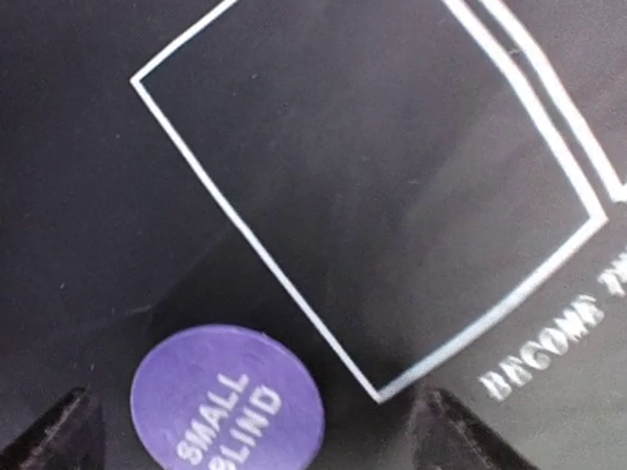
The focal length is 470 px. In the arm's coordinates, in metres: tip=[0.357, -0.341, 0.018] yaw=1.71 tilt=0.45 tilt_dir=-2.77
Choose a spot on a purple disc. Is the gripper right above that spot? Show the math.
Purple disc: at (228, 414)
Where the gripper would land: (262, 400)
Offset right in the picture ≈ -0.008 m
Offset up in the picture ≈ -0.005 m
Picture right, in the arm's axes = (cos(yaw), sin(yaw)) = (cos(1.71), sin(1.71)) = (-0.139, 0.990)
Picture up, in the arm's axes = (-sin(yaw), cos(yaw)) = (-0.990, -0.139)
Move = offset right × picture right + offset up × picture up = -0.008 × (-0.139, 0.990) + (-0.005) × (-0.990, -0.139) = (0.006, -0.007) m
New position = tip + move = (0.357, -0.341) + (0.006, -0.007) = (0.363, -0.348) m
Distance to move = √(0.006² + (-0.007)²) = 0.009 m
Lined up (within 0.02 m)? 0.009 < 0.02, so yes
